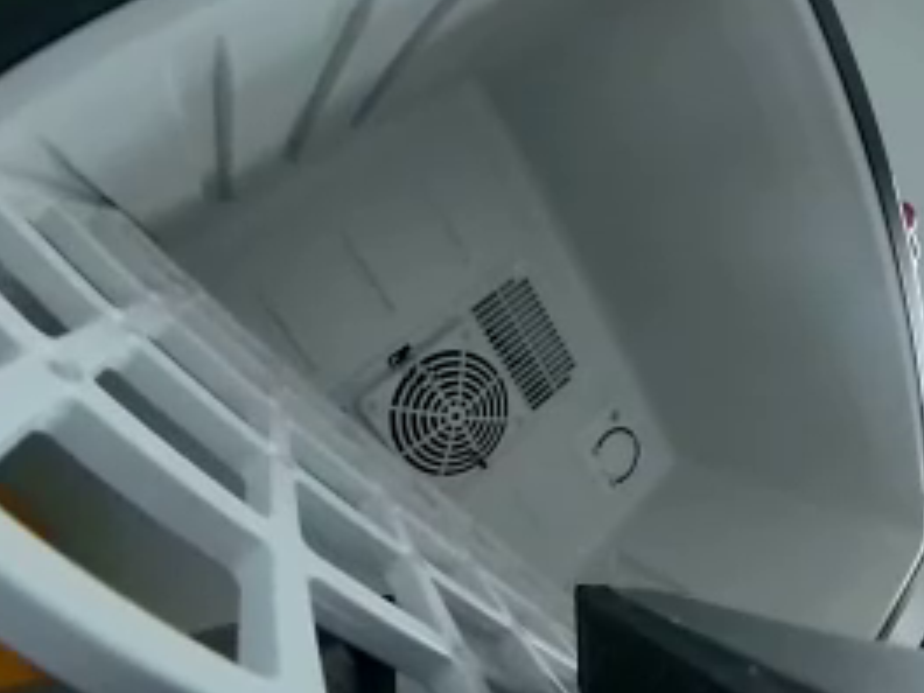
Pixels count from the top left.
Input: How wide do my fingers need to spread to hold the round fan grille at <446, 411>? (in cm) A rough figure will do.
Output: That'd be about 8 cm.
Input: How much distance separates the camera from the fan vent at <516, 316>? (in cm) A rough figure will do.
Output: The fan vent at <516, 316> sits about 35 cm away.
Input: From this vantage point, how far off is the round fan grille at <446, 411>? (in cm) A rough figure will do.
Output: Somewhere near 34 cm.
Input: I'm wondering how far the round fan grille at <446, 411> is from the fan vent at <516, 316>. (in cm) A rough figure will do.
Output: I get 8 cm.
